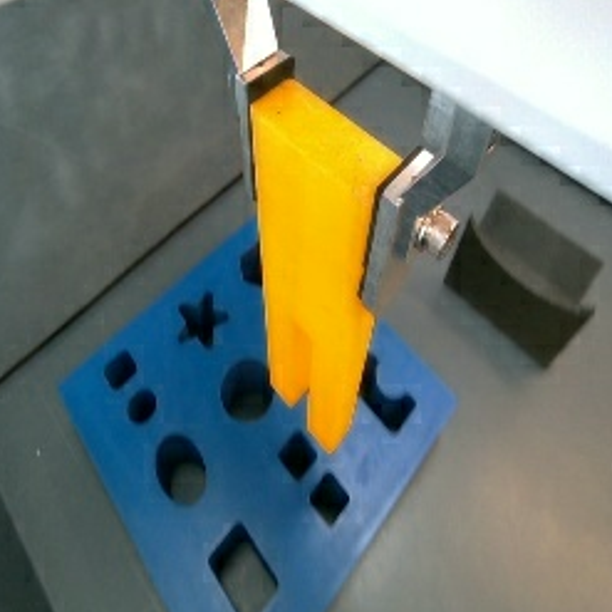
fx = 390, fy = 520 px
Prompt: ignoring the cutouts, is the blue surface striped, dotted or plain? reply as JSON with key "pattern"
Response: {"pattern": "plain"}

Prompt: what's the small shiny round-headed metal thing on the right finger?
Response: It's a screw or bolt head.

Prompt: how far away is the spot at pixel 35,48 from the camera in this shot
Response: 35.1 centimeters

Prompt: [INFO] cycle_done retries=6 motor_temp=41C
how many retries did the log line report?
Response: 6 retries

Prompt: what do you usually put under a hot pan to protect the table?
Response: A trivet

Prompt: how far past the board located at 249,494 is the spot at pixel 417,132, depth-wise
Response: 27.0 centimeters

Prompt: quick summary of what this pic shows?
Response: A gripper holds a yellow-orange notched block above a blue board with variously shaped holes, with a dark curved block off to the right.

